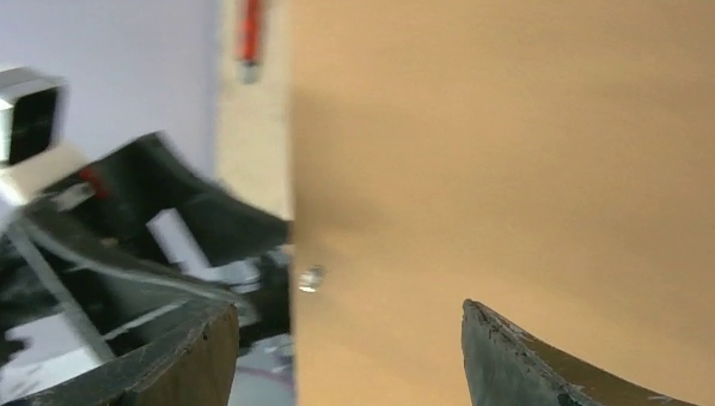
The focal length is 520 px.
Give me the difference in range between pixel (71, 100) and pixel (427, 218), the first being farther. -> Around 40.0 cm.
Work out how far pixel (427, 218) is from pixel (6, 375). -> Around 51.0 cm.
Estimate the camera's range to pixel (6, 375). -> Around 53.5 cm.
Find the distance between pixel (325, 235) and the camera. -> Around 32.5 cm.
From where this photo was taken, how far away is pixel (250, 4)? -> Around 61.6 cm.
